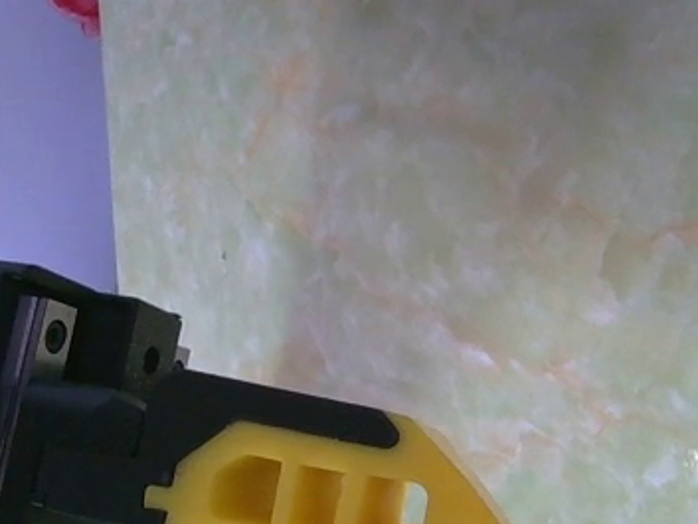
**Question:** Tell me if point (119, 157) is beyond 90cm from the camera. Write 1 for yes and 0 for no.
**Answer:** 0

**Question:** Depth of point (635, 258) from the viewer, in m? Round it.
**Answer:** Roughly 0.23m.

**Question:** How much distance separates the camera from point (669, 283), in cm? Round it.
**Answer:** Roughly 22cm.

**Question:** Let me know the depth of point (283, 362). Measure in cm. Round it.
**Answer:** Roughly 42cm.

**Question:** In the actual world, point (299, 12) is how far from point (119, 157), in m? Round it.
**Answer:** Roughly 0.26m.

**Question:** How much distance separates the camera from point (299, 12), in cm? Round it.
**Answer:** Roughly 36cm.

